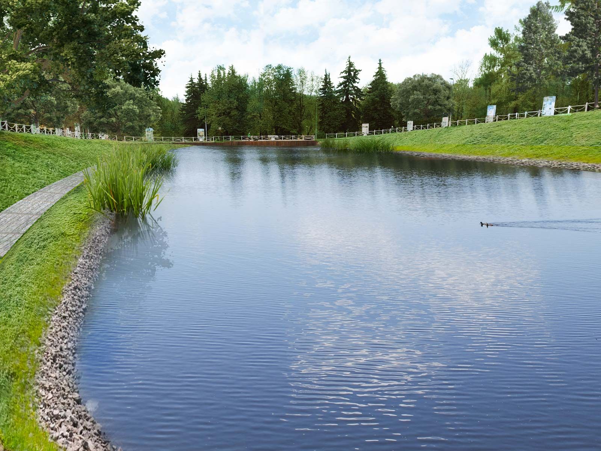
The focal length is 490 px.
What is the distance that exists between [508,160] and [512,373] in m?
31.5

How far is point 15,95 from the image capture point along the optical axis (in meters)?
22.2

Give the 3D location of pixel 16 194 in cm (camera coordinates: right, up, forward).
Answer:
(-810, 87, 1402)

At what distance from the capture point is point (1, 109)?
22.3m

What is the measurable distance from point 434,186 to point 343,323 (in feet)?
50.2

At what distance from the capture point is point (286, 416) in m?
4.39

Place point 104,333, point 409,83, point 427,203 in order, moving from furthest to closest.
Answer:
point 409,83 > point 427,203 > point 104,333

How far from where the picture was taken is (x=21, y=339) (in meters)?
5.28

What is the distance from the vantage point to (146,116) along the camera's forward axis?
71.4 meters

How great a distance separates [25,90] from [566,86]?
65.8 metres

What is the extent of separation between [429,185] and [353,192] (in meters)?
3.90

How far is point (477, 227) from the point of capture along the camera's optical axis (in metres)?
12.5

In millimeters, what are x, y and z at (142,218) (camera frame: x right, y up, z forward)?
(-4355, 191, 13531)

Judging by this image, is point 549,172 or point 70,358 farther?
point 549,172

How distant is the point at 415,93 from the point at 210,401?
72.6 meters

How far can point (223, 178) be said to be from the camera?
25.2m

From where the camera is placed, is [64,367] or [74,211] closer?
[64,367]

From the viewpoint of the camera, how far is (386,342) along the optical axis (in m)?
5.88

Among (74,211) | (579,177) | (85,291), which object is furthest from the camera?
(579,177)

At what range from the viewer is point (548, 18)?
214ft

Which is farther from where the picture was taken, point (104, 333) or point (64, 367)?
point (104, 333)

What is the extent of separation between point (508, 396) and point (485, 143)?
39290mm

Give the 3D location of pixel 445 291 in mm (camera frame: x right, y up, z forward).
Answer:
(2256, -1033, 7664)
